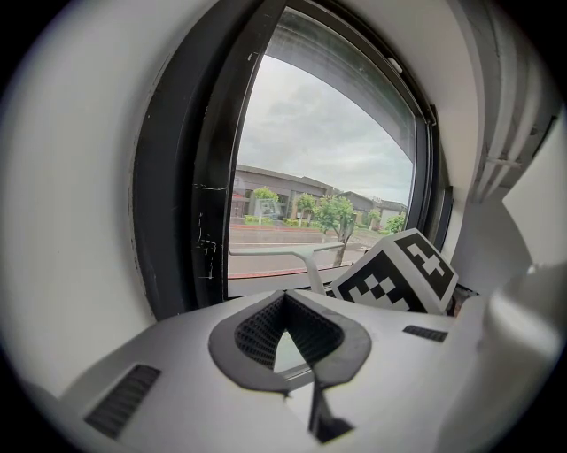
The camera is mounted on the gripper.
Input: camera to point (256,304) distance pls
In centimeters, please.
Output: 8.0 cm
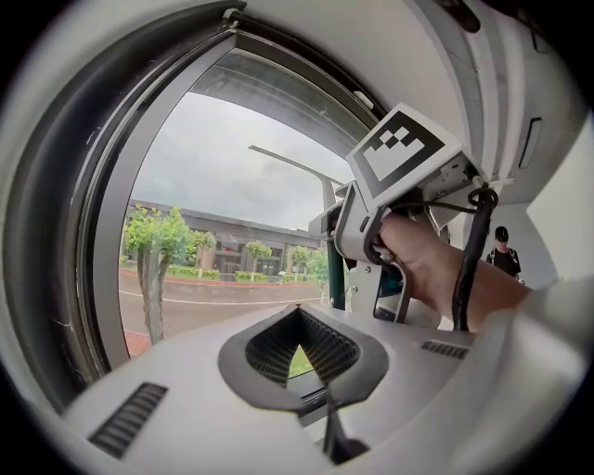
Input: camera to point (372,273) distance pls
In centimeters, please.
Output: 11.1 cm
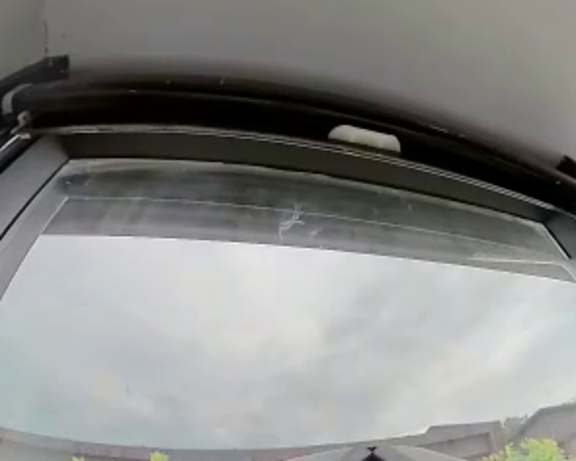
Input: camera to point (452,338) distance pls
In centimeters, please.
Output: 26.8 cm
